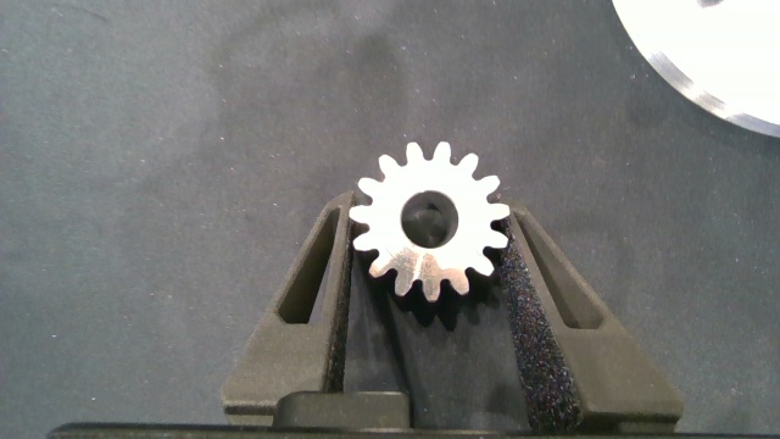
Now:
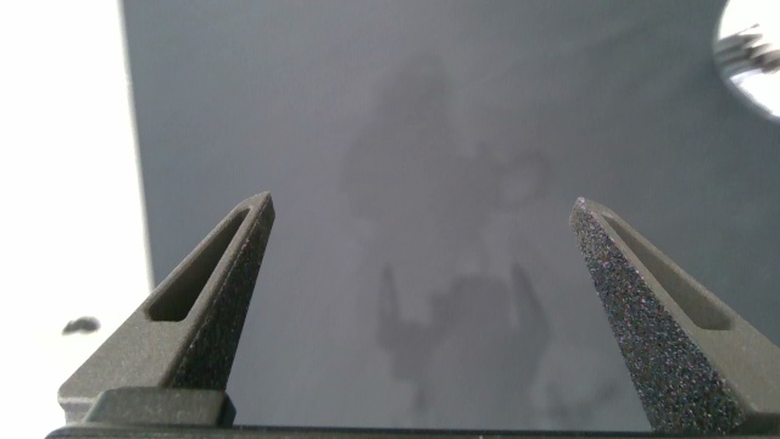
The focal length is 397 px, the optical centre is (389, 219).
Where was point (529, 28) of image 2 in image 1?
[196, 39]
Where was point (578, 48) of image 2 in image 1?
[313, 60]
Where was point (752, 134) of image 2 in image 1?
[712, 173]
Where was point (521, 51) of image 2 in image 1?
[190, 97]
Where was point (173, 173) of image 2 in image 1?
out of view
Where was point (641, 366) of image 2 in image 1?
on the gripper
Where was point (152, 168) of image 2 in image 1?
out of view
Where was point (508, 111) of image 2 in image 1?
[196, 247]
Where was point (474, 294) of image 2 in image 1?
out of view
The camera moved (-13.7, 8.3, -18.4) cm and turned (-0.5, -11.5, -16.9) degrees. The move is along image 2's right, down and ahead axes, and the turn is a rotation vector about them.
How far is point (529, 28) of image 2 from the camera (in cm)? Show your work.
In image 1: (196, 39)
Lens distortion: small
With the camera's turn undone = (196, 39) rotated by (0.5, 11.5, 16.9) degrees = (341, 11)
Parallax in x = 341 - 529 = -188 px
Pixels from centre = 341 - 389 = -48 px
Depth = (focal length * move right - pixels from centre * move ahead) / parallax = (397 * (-13.7) - (-48) * (-18.4)) / (-188) = (-5438.9 - 883.2) / (-188) = -6322.1 / (-188) = 33.6 cm
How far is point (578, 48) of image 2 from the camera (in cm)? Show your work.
In image 1: (313, 60)
Lens distortion: small
With the camera's turn undone = (313, 60) rotated by (0.5, 11.5, 16.9) degrees = (442, 53)
Parallax in x = 442 - 578 = -136 px
Pixels from centre = 442 - 389 = 53 px
Depth = (focal length * move right - pixels from centre * move ahead) / parallax = (397 * (-13.7) - 53 * (-18.4)) / (-136) = (-5438.9 - (-975.2)) / (-136) = -4463.7 / (-136) = 32.8 cm
